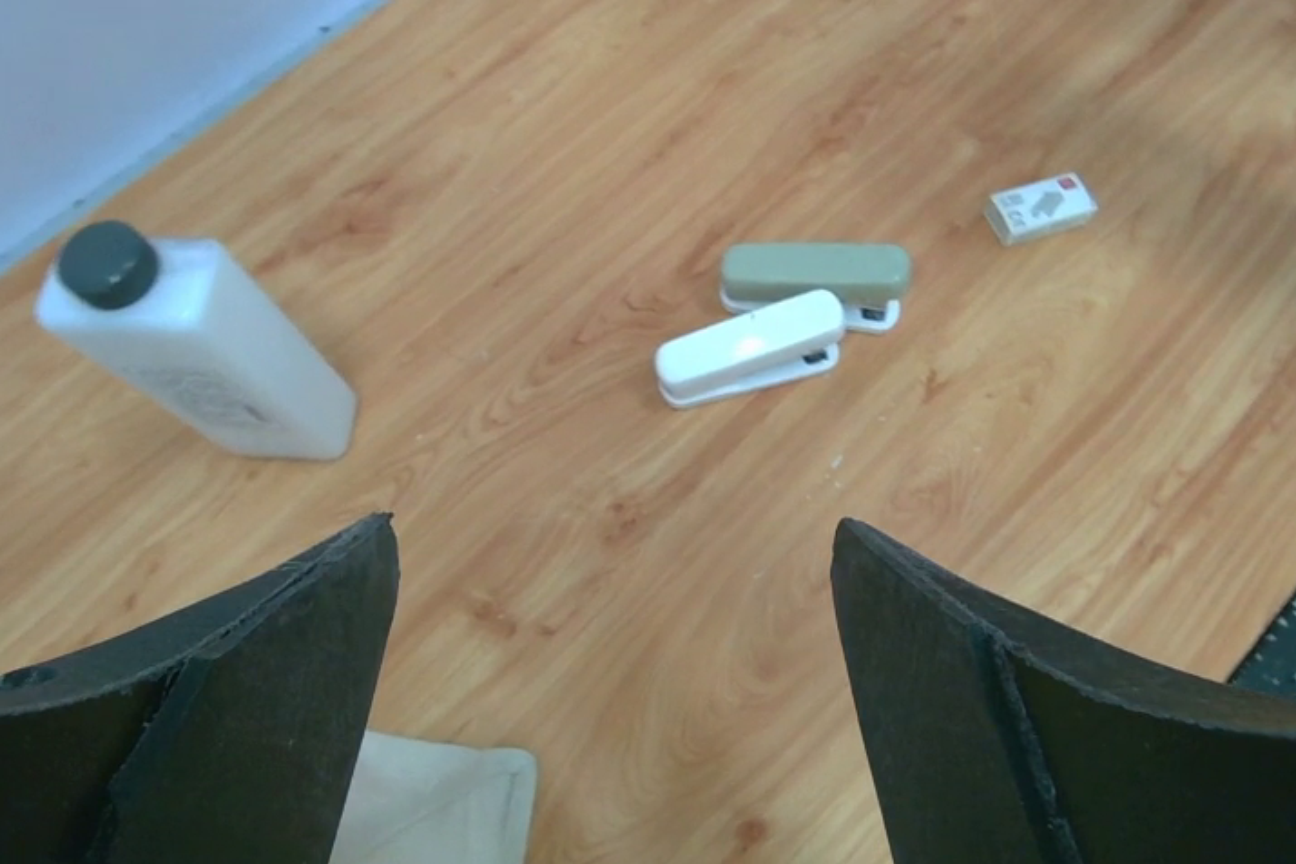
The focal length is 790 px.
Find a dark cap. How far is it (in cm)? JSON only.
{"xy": [106, 267], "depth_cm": 31.0}
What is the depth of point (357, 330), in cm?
49.8
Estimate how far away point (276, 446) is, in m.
0.442
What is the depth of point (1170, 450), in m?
0.431
